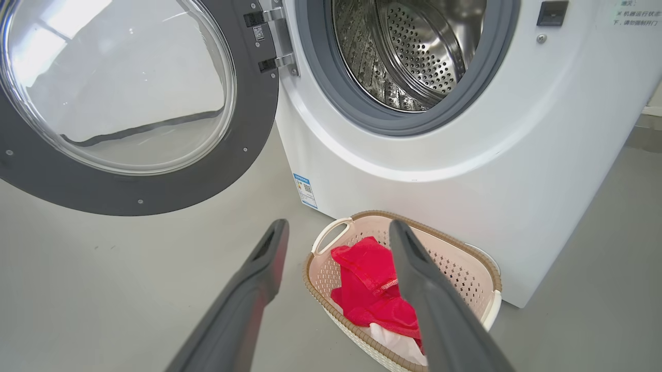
range to the spot at (148,261) ... 702 millimetres
the spot at (275,160) z-depth ... 1019 millimetres
closest between the spot at (392,285) and the spot at (486,148) ... the spot at (486,148)
the spot at (604,72) camera range ... 205 millimetres
